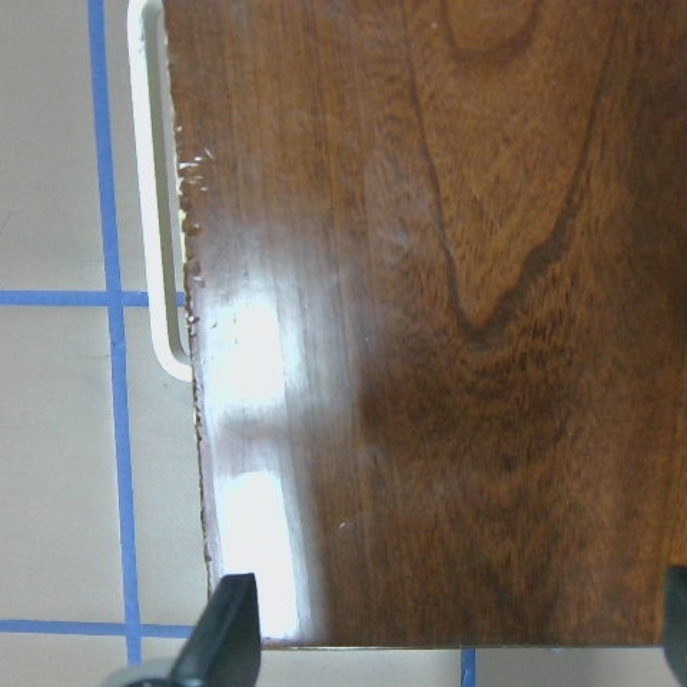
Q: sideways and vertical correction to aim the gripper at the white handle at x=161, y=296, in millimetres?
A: left 117 and up 64
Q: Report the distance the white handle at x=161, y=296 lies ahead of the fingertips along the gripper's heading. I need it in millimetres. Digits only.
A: 130
